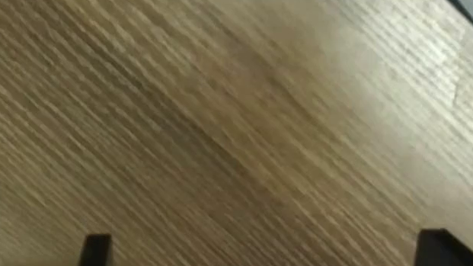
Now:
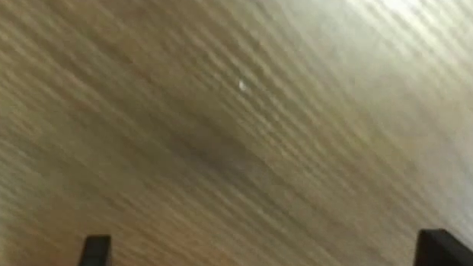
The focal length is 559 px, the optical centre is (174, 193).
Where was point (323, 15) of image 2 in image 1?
out of view
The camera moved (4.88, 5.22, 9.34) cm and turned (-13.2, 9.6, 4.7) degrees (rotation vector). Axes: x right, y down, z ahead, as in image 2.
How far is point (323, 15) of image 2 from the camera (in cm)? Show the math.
Same point in image 1: out of view, so can't triangulate
Depth by eye ≈ 20.0 cm
